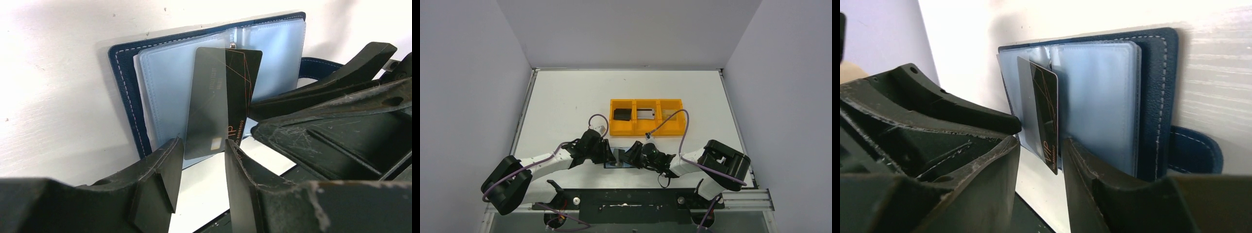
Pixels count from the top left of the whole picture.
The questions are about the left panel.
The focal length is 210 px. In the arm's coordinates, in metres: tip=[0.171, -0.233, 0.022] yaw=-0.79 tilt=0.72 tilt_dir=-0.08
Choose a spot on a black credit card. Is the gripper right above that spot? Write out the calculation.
Black credit card: at (218, 97)
Going straight down, the gripper lands at: (195, 136)
Gap right in the image ~ 0.018 m
Gap up in the image ~ 0.028 m
Image right, in the arm's axes = (cos(yaw), sin(yaw)) = (cos(-0.79), sin(-0.79)) = (0.704, -0.710)
Image up, in the arm's axes = (-sin(yaw), cos(yaw)) = (0.710, 0.704)
Move = gap right * image right + gap up * image up = 0.018 * (0.704, -0.710) + 0.028 * (0.710, 0.704) = (0.033, 0.007) m
Target = tip + move = (0.171, -0.233) + (0.033, 0.007) = (0.204, -0.226) m
Length of the move = sqrt(0.033**2 + 0.007**2) = 0.034 m
Lined up (within 0.02 m)? 0.034 >= 0.02, so no
